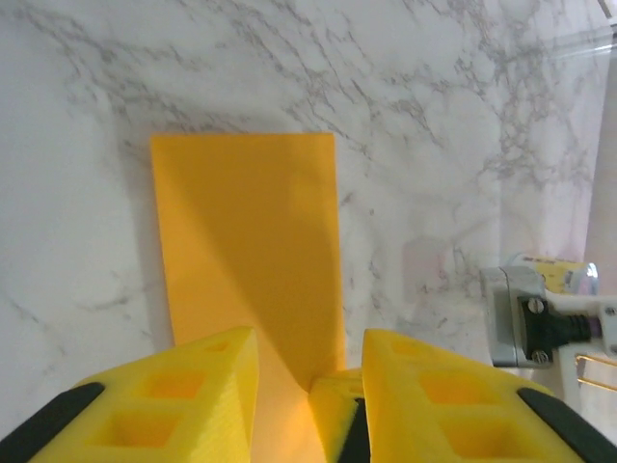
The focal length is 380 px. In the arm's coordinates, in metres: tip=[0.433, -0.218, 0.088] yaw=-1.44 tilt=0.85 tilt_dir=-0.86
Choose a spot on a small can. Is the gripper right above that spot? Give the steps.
Small can: at (566, 277)
Going straight down, the gripper lands at: (183, 290)
Offset right in the image: about 0.328 m
Offset up in the image: about -0.033 m (measured parallel to the ground, though from here the point appears above the landing spot)
Image right, in the arm's axes = (cos(yaw), sin(yaw)) = (cos(-1.44), sin(-1.44)) = (0.130, -0.991)
Image up, in the arm's axes = (-sin(yaw), cos(yaw)) = (0.991, 0.130)
Move = offset right * image right + offset up * image up = 0.328 * (0.130, -0.991) + (-0.033) * (0.991, 0.130) = (0.010, -0.329) m
Goal = tip + move = (0.433, -0.218) + (0.010, -0.329) = (0.443, -0.547) m
Length of the move = sqrt(0.010^2 + (-0.329)^2) = 0.329 m
Lined up (within 0.02 m)? 0.329 >= 0.02, so no
